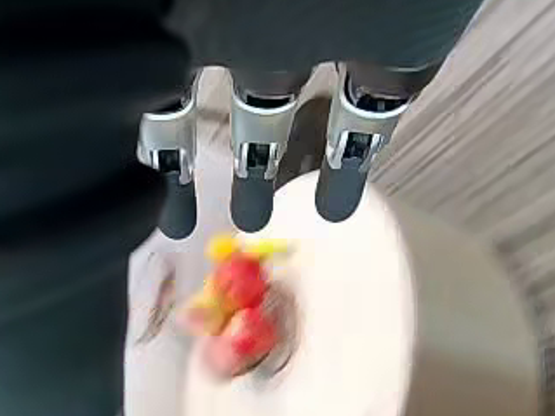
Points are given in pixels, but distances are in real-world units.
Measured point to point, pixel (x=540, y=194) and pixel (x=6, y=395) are 29.8 inches apart.
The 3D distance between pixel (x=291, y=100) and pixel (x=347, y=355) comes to 21.9 inches.
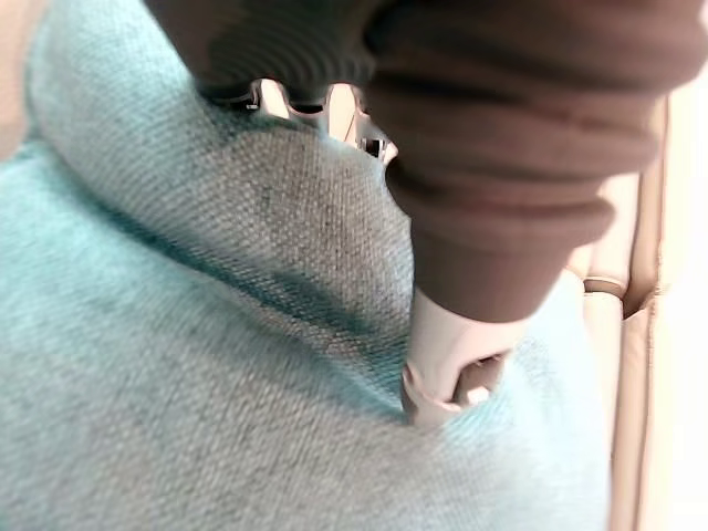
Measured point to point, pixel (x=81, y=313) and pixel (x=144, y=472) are 2.2 inches apart.
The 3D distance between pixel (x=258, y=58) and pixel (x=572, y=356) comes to 5.9 inches.
